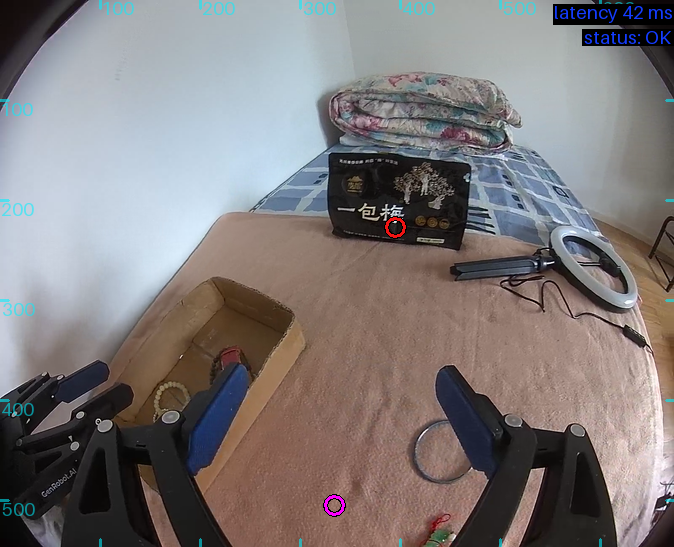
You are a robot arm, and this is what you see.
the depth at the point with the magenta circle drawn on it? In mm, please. Approximately 189 mm.
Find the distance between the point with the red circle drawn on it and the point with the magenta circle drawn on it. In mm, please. Approximately 403 mm.
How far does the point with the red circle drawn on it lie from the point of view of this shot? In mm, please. Approximately 419 mm.
